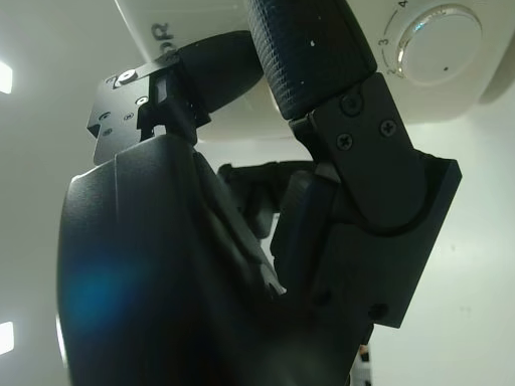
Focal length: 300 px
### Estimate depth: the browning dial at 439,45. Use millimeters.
113 mm.

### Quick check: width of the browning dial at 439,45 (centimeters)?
2.9 cm.

